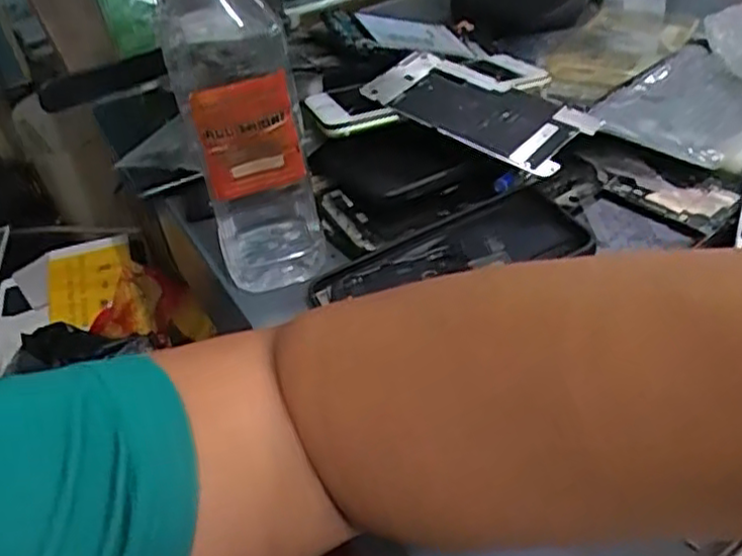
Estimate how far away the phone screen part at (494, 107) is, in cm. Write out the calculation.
Endpoints: (360, 88), (559, 168)
True size ≈ 13.1 cm
Apparent size = √((559 - 360)² + (168 - 88)²) = 214 px
Focal length ≈ 710 px
Depth = focal length · true size / apparent size = 710 · 13.1 / 214 = 43.5 cm
